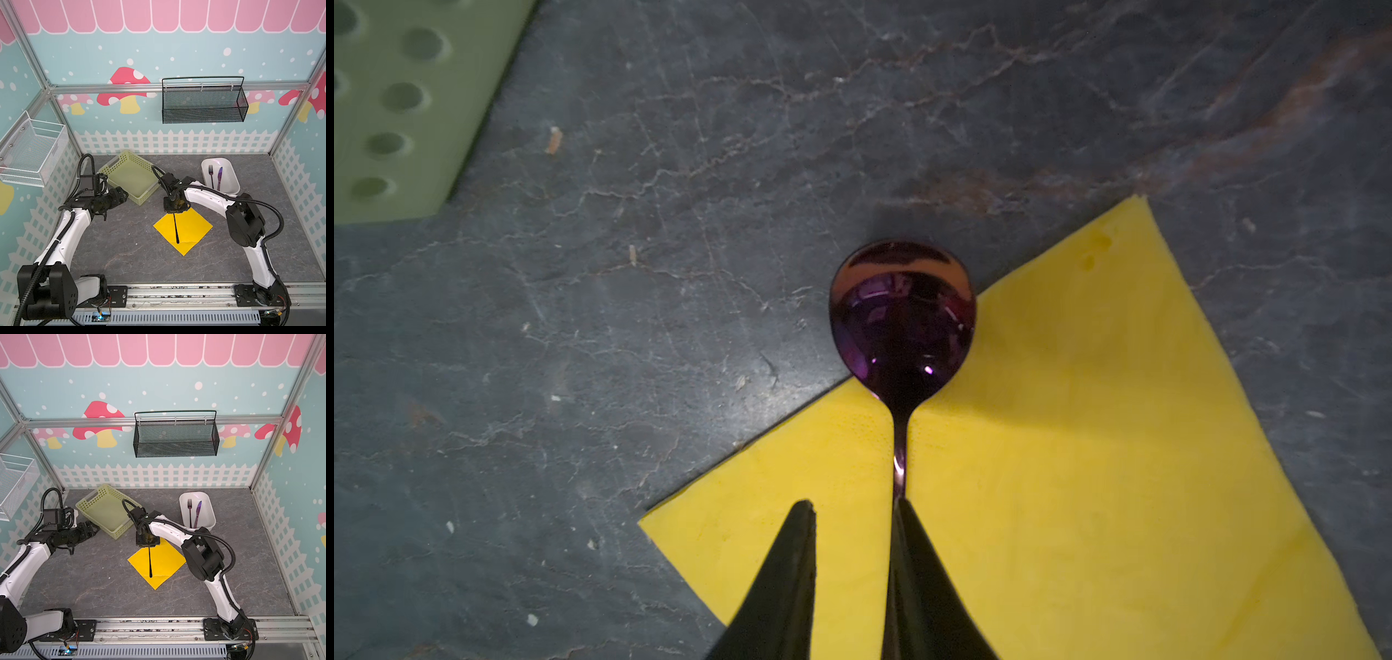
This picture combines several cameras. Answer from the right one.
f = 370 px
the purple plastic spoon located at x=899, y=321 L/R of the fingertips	Right
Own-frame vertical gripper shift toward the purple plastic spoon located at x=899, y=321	Up
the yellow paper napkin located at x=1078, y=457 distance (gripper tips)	3 inches
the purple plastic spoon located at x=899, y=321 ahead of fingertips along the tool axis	1 inch
